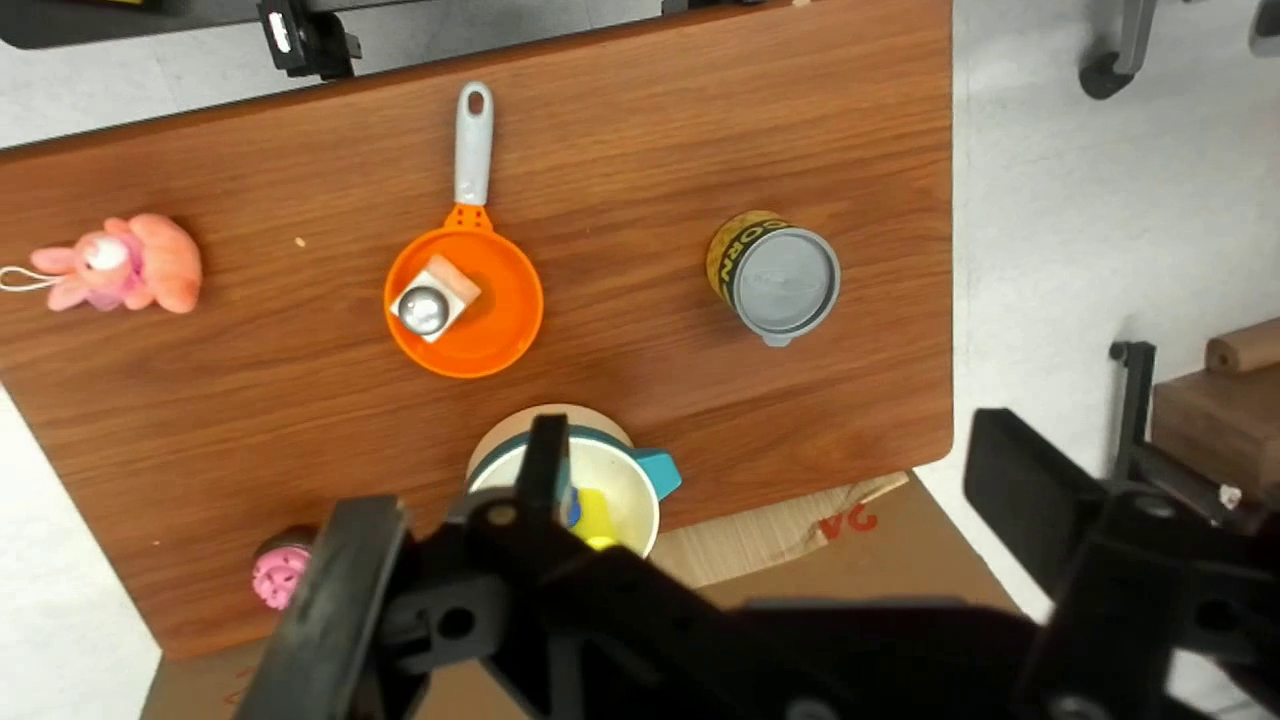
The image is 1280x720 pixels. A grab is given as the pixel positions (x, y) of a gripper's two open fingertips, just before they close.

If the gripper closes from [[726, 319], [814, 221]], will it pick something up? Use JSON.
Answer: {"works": true}

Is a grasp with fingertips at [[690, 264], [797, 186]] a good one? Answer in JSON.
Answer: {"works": false, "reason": "slips"}

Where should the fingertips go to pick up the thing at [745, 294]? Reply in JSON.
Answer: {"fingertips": [[722, 324], [814, 213]]}

